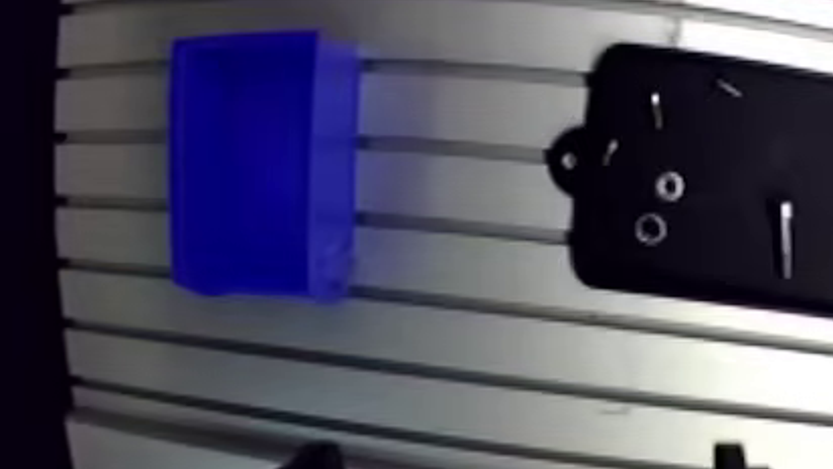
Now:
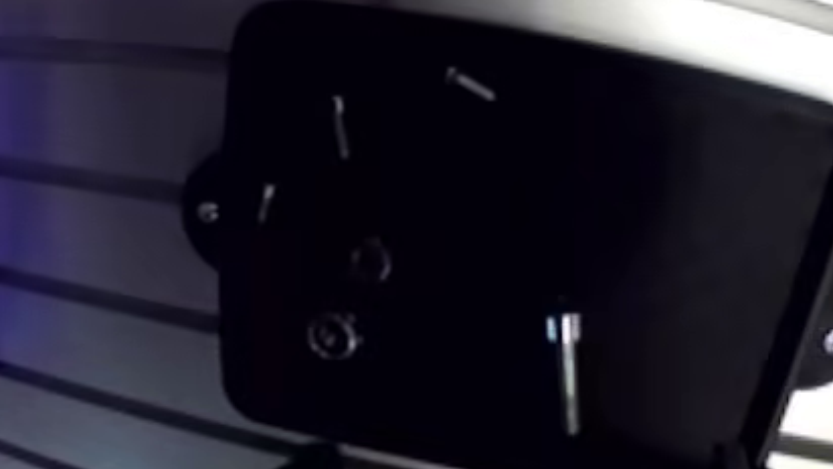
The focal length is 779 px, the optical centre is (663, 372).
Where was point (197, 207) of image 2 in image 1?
[561, 159]
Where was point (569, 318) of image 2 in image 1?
[785, 204]
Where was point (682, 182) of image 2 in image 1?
out of view
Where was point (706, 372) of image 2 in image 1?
out of view
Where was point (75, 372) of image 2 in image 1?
[435, 283]
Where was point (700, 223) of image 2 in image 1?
out of view
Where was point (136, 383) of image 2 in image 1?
[489, 283]
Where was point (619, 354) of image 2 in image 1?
[811, 231]
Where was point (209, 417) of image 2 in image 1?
[545, 301]
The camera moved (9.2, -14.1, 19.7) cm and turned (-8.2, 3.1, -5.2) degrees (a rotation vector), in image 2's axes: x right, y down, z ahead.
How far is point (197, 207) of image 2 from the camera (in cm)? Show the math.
In image 1: (561, 159)
Lens distortion: too large to triangulate
Depth ≈ 22.9 cm
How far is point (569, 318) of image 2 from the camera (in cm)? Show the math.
In image 1: (785, 204)
Lens distortion: small
Without the rotation = (785, 204) rotated by (8.2, -3.1, 5.2) degrees = (767, 95)
Disparity in y = 95 - 318 = -223 px
Pixels from centre = 95 - 372 = -277 px
Depth = (focal length * move down - pixels from centre * move ahead) / disparity = (779 * (-14.1) - (-277) * 19.7) / (-223) = (-10983.9 - (-5456.9)) / (-223) = -5527 / (-223) = 24.8 cm
